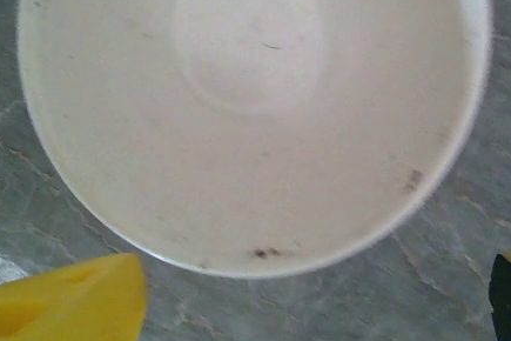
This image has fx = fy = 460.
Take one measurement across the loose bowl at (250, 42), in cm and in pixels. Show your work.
Physical span ≈ 11.3 cm
Opposite edges: (19, 51), (489, 51)
Span in pixels = 489 − 19 = 470 px
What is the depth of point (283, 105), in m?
0.158
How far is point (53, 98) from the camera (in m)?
0.097
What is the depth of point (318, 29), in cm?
15.4
